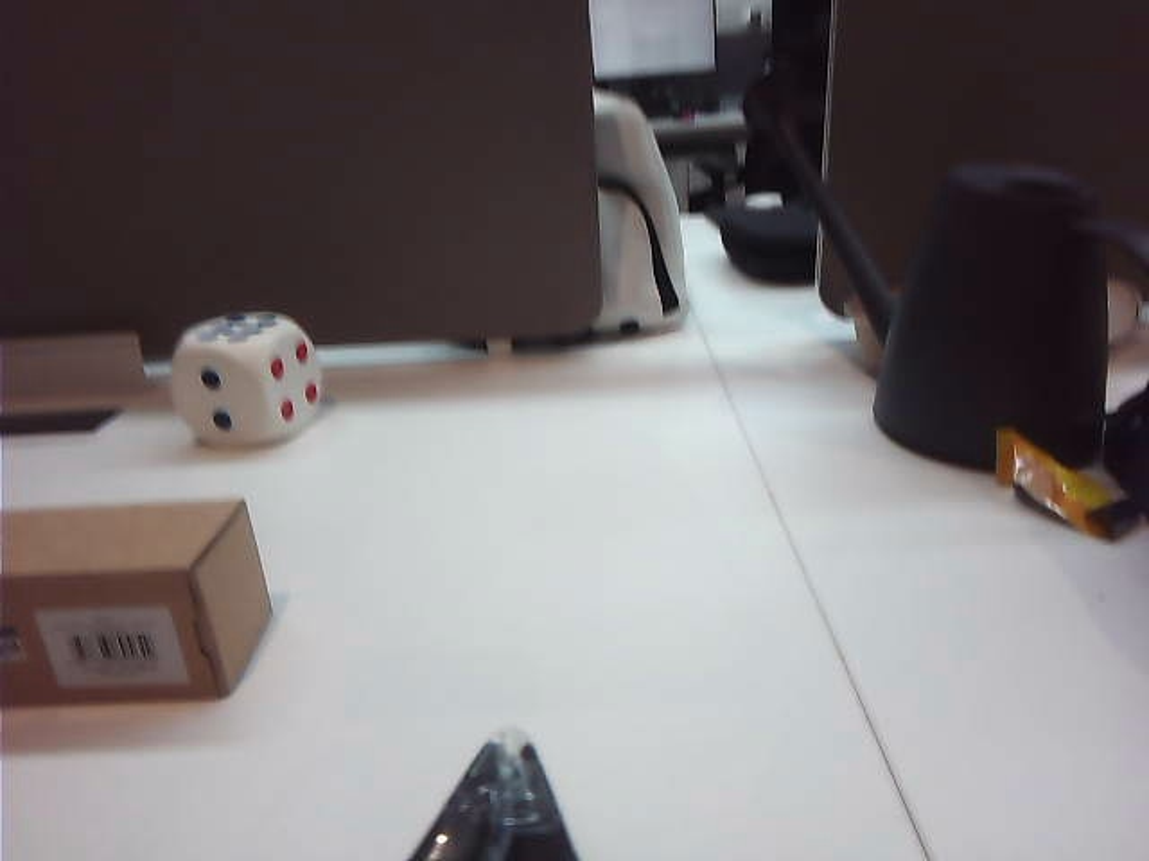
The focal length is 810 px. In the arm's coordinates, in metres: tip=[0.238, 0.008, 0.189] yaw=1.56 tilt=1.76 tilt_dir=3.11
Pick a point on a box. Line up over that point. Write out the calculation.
Box: pixel (130, 601)
Where the gripper would land: below the picture
Gap right in the picture ≈ -0.196 m
Gap up in the picture ≈ 0.223 m
Picture right, in the arm's axes = (cos(yaw), sin(yaw)) = (cos(1.56), sin(1.56)) = (0.011, 1.000)
Picture up, in the arm's axes = (-sin(yaw), cos(yaw)) = (-1.000, 0.011)
Move = gap right * picture right + gap up * picture up = -0.196 * (0.011, 1.000) + 0.223 * (-1.000, 0.011) = (-0.225, -0.194) m
New position = tip + move = (0.238, 0.008) + (-0.225, -0.194) = (0.013, -0.186) m
Length of the move = sqrt((-0.225)^2 + (-0.194)^2) = 0.297 m
Lined up before moving (within 0.02 m)? 0.297 >= 0.02, so no
